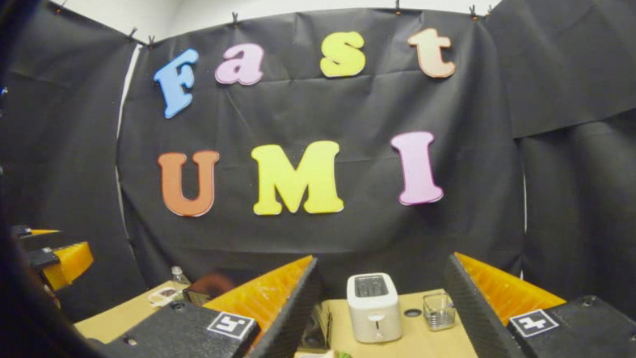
I need to know if pixel column 278, row 9 is closer than 80 cm to the camera.
A. No
B. Yes
=> A. No
I need to know if pixel column 208, row 33 is closer than 70 cm to the camera.
A. No
B. Yes
=> A. No
I need to know if pixel column 503, row 100 is closer than 50 cm to the camera.
A. Yes
B. No
=> B. No
I need to know if pixel column 262, row 231 is closer than 220 cm to the camera.
A. Yes
B. No
=> A. Yes
I need to know if pixel column 345, row 23 is closer than 44 cm to the camera.
A. Yes
B. No
=> B. No
